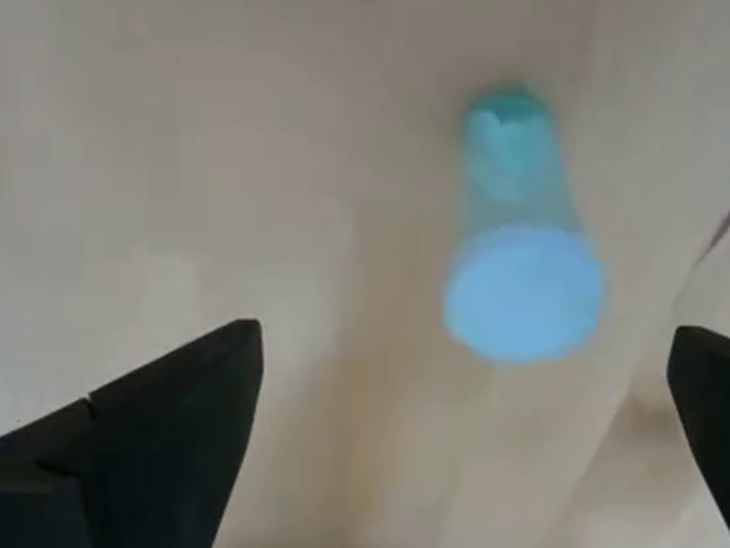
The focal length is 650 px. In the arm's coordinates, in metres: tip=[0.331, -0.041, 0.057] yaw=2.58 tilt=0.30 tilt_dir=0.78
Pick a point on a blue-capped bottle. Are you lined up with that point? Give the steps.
Blue-capped bottle: pixel (521, 253)
Spot straight below the gripper: (469, 346)
Offset right in the picture ≈ 0.007 m
Offset up in the picture ≈ 0.020 m
Picture right, in the arm's axes = (cos(yaw), sin(yaw)) = (cos(2.58), sin(2.58)) = (-0.846, 0.533)
Picture up, in the arm's axes = (-sin(yaw), cos(yaw)) = (-0.533, -0.846)
Move = offset right × picture right + offset up × picture up = 0.007 × (-0.846, 0.533) + 0.020 × (-0.533, -0.846) = (-0.017, -0.013) m
Goal = tip + move = (0.331, -0.041) + (-0.017, -0.013) = (0.314, -0.054) m
Distance to move = √((-0.017)² + (-0.013)²) = 0.021 m
Lined up (within 0.02 m)? 0.021 ≥ 0.02, so no
